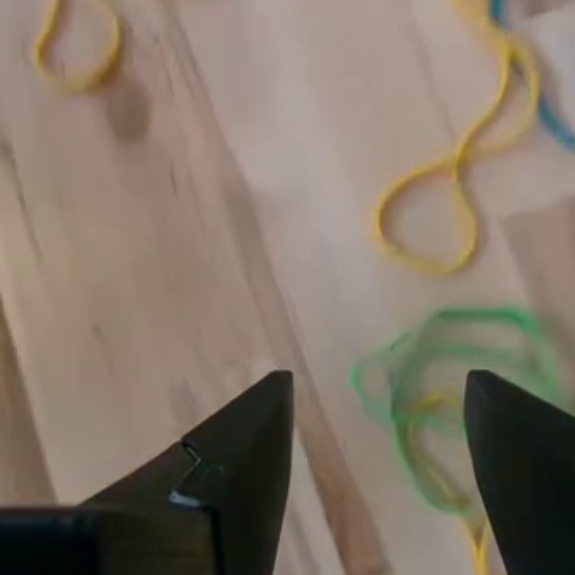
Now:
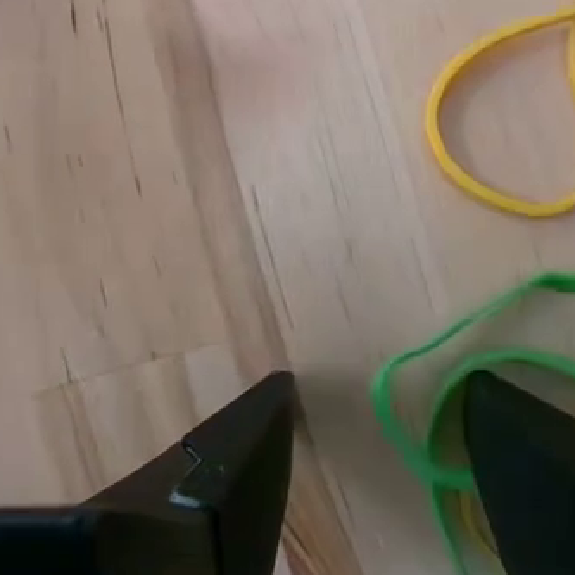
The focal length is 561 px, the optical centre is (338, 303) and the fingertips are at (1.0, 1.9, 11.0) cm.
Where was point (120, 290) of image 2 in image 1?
[208, 329]
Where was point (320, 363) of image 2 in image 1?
[322, 363]
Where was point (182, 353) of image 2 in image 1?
[245, 361]
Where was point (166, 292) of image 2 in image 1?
[234, 328]
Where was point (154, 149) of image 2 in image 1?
[223, 250]
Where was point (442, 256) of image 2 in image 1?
[388, 299]
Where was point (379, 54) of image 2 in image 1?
[345, 189]
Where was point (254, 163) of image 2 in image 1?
[279, 254]
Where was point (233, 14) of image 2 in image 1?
[265, 180]
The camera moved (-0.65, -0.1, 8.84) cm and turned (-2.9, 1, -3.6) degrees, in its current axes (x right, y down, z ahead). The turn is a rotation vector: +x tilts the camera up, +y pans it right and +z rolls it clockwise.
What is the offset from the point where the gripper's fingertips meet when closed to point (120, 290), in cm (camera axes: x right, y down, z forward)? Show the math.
Same point in image 1: (208, 329)
Lens distortion: small
With the camera's turn undone = (208, 329) rotated by (2.9, -1, 3.6) degrees = (197, 292)
Disparity in x = 197 - 120 = 77 px
Pixels from centre = 197 - 338 = -141 px
Depth = (focal length × move right - pixels from centre × move ahead) / disparity = (561 × (-0.65) - (-141) × 8.84) / 77 = (-364.65 - (-1246.44)) / 77 = 881.79 / 77 = 11.5 cm
Right of the camera = (x - centre x) × depth / focal length = (120 - 338) × 11.5 / 561 = -4.5 cm
Down from the camera = (y - centre y) × depth / focal length = (290 - 303) × 11.5 / 561 = -0.3 cm
From the fingertips = (right, down, depth) - fingertips = (-4.5, -0.3, 11.5) - (1.0, 1.9, 11.0) = (-5.5, -2.2, 0.5) cm
Between the fingers? no
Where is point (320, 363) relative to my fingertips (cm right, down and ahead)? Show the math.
Same point in image 1: (322, 363)
Lens distortion: small
With the camera's turn undone = (322, 363) rotated by (2.9, -1, 3.6) degrees = (309, 333)
Disparity in y = 333 - 363 = -30 px
Pixels from centre = 333 - 303 = 30 px
Depth = (focal length × move down - pixels from centre × move ahead) / disparity = (561 × (-0.1) - 30 × 8.84) / (-30) = (-56.1 - 265.2) / (-30) = -321.3 / (-30) = 10.7 cm
Right of the camera = (x - centre x) × depth / focal length = (320 - 338) × 10.7 / 561 = -0.3 cm
Down from the camera = (y - centre y) × depth / focal length = (363 - 303) × 10.7 / 561 = 1.1 cm
From the fingertips = (right, down, depth) - fingertips = (-0.3, 1.1, 10.7) - (1.0, 1.9, 11.0) = (-1.3, -0.8, -0.3) cm
Between the fingers? yes
